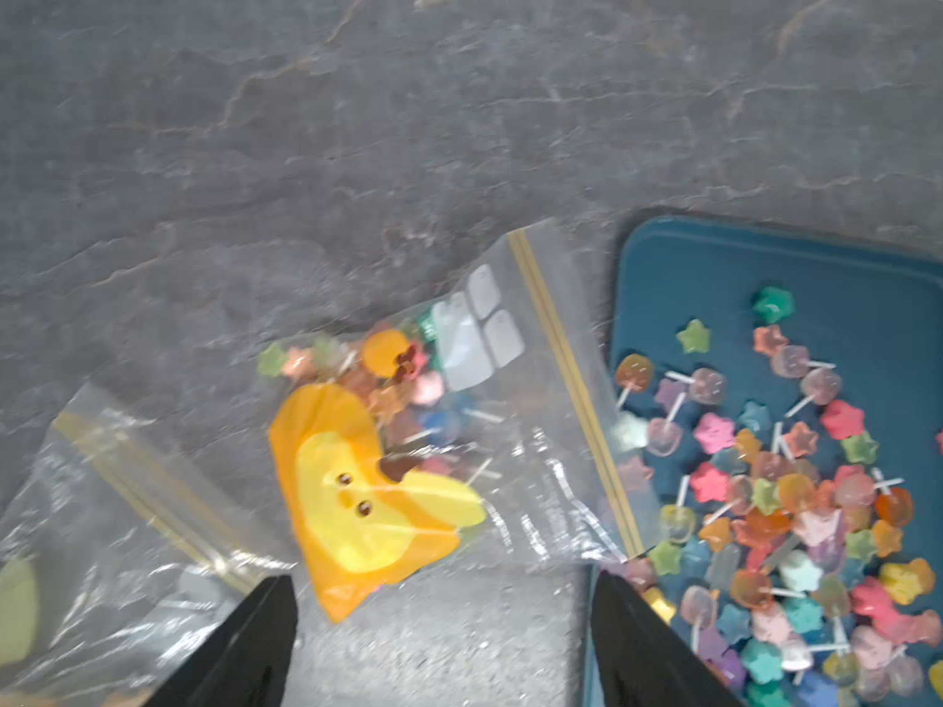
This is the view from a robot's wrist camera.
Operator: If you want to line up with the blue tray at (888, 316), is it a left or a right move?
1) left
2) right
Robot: 2) right
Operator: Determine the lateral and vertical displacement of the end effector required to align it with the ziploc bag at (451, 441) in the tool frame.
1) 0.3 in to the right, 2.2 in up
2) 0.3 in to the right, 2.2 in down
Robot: 2) 0.3 in to the right, 2.2 in down
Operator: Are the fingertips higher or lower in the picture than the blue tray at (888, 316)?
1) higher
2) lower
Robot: 2) lower
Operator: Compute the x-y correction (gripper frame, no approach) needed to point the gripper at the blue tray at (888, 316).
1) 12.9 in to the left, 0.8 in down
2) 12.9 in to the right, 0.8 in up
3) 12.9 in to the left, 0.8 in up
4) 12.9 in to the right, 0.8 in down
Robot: 4) 12.9 in to the right, 0.8 in down
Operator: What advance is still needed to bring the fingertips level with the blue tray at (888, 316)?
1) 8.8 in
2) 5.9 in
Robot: 1) 8.8 in
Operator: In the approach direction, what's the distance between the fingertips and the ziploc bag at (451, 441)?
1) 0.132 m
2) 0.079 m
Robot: 1) 0.132 m
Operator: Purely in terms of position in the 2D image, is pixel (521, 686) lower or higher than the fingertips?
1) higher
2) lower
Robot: 2) lower
